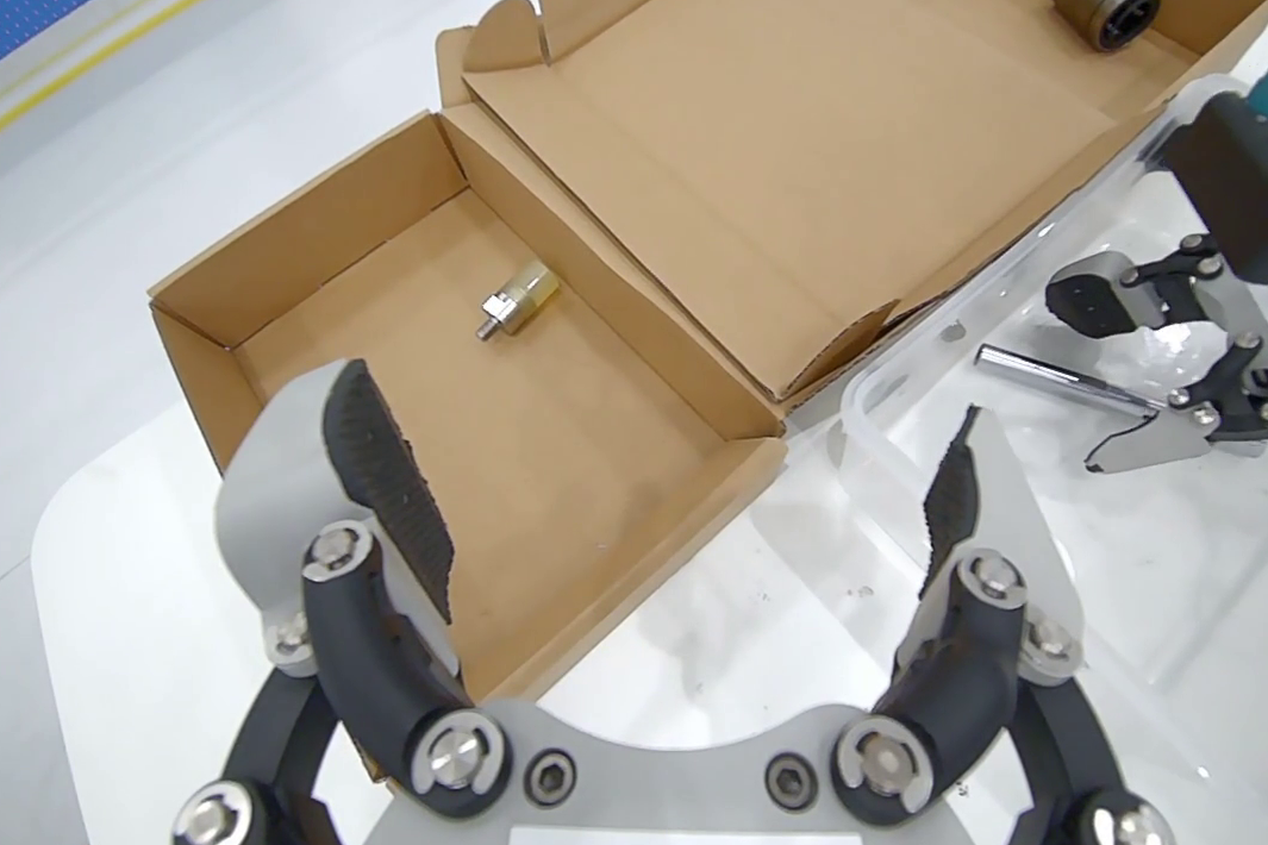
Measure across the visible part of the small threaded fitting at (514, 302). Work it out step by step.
Physical size ~ 6.1 cm
Edge pixels: (479, 338), (548, 269)
Size in the image = sqrt((548 - 479)**2 + (338 - 269)**2) = 98 px
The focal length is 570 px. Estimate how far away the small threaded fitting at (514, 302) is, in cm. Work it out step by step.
Depth = focal length * physical size / size in the image = 570 * 6.1 / 98 = 35.5 cm
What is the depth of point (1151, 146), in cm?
28.8
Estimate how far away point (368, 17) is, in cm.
173.9
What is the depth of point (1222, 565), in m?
0.270
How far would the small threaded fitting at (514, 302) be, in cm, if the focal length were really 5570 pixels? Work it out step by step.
Depth = focal length * physical size / size in the image = 5570 * 6.1 / 98 = 346.7 cm
